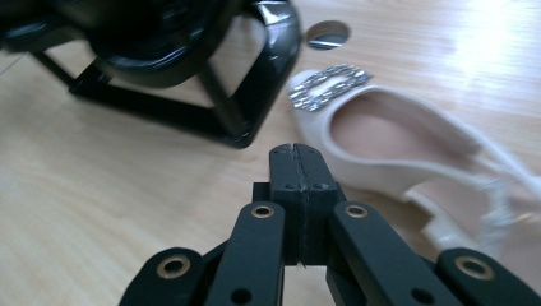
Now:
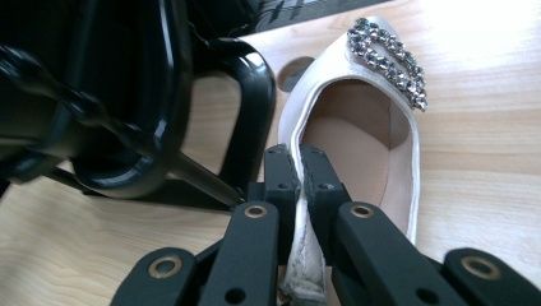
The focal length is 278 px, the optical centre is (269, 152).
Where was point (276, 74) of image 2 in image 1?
[304, 31]
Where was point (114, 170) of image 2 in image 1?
[138, 53]
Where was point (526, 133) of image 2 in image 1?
[527, 137]
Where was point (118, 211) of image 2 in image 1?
[105, 118]
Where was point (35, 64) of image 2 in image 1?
out of view
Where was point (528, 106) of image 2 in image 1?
[535, 115]
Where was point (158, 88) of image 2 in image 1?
out of view
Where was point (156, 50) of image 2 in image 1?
out of view
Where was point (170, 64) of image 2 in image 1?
out of view
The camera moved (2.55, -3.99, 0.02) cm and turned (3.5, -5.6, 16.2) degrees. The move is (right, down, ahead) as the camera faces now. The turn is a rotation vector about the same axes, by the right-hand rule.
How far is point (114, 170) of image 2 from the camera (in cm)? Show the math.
Match in image 1: (138, 53)
Lens distortion: small
With the camera's turn undone = (138, 53) rotated by (-3.5, 5.6, -16.2) degrees = (153, 109)
Disparity in y = 109 − 170 = -61 px
Pixels from centre = 109 − 152 = -43 px
Depth = (focal length × move down − pixels from centre × move ahead) / disparity = (278 × (-3.99) − (-43) × 0.02) / (-61) = (-1109.22 − (-0.86)) / (-61) = -1108.36 / (-61) = 18.2 cm
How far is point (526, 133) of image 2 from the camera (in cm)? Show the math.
Match in image 1: (527, 137)
Lens distortion: small
With the camera's turn undone = (527, 137) rotated by (-3.5, 5.6, -16.2) degrees = (565, 71)
Disparity in y = 71 − 133 = -62 px
Pixels from centre = 71 − 152 = -81 px
Depth = (focal length × move down − pixels from centre × move ahead) / disparity = (278 × (-3.99) − (-81) × 0.02) / (-62) = (-1109.22 − (-1.62)) / (-62) = -1107.6 / (-62) = 17.9 cm
